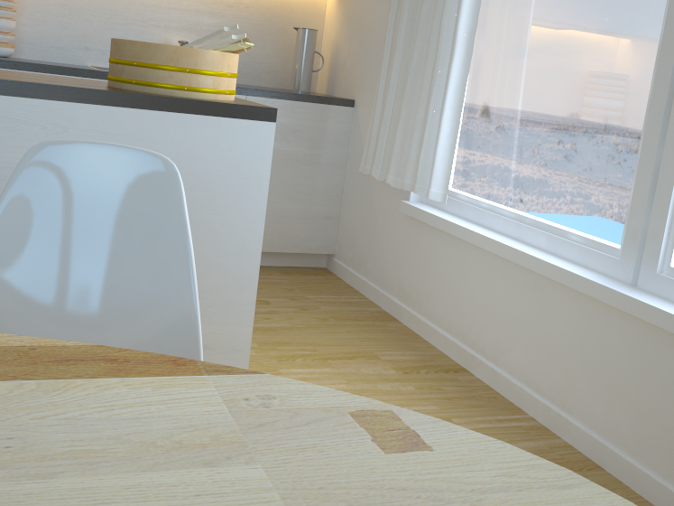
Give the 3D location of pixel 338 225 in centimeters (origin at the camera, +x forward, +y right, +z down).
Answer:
(438, 1, -15)

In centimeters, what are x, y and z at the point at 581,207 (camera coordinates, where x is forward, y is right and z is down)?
(272, 83, -16)

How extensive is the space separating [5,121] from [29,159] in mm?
734

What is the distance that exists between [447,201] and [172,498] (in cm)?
293

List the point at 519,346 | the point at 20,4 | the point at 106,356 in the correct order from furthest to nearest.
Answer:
1. the point at 20,4
2. the point at 519,346
3. the point at 106,356

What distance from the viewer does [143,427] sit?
0.72m

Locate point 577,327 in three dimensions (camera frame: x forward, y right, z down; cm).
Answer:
(259, 77, 24)

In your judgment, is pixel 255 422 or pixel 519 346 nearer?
pixel 255 422

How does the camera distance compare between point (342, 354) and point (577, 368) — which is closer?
point (577, 368)

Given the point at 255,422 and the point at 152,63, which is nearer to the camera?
the point at 255,422

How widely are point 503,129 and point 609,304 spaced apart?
39.4 inches

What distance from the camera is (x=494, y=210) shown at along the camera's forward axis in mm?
3162

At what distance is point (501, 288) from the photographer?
2.98 metres

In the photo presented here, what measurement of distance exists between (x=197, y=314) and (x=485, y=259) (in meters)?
1.93

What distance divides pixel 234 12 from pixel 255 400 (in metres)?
3.97

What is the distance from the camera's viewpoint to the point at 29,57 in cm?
411

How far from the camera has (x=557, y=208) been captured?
9.31ft

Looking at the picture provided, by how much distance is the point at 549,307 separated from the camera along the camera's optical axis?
2.72 metres

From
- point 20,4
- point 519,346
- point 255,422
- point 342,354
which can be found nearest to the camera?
point 255,422

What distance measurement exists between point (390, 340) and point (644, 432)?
1.26 m

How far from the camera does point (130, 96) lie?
206 cm

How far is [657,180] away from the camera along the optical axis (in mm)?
2402

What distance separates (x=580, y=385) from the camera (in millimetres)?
2573
